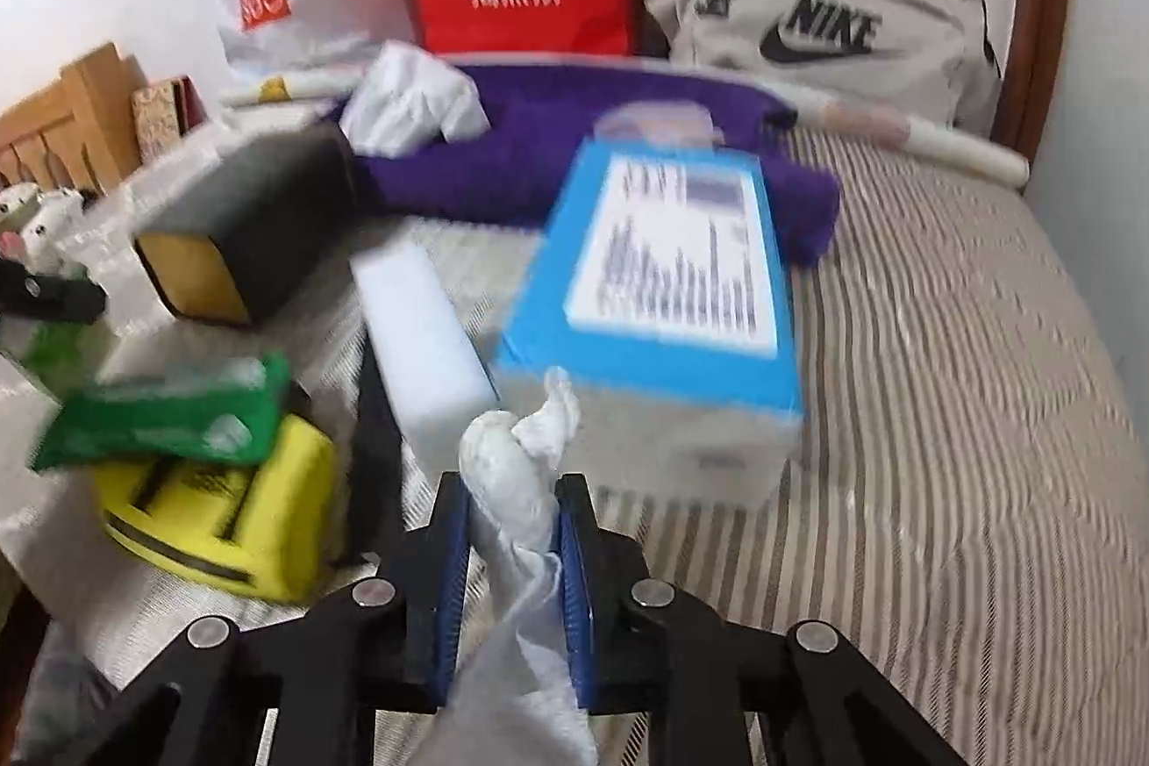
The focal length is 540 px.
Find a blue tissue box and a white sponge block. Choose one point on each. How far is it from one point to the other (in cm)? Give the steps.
Blue tissue box: pixel (665, 300), depth ~ 16.0 cm
White sponge block: pixel (419, 344), depth ~ 16.8 cm
Gap in the image plane ~ 7.7 cm
Depth gap = 16.8 - 16.0 = 0.8 cm
Distance = sqrt(gap in the image plane**2 + depth gap**2) = sqrt(7.7**2 + 0.8**2) = 7.7 cm
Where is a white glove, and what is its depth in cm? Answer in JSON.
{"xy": [415, 98], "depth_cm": 37.3}
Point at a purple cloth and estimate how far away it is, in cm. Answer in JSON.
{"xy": [496, 162], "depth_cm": 28.6}
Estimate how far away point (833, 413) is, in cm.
19.6
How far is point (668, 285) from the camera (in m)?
0.164
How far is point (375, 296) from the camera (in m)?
0.186
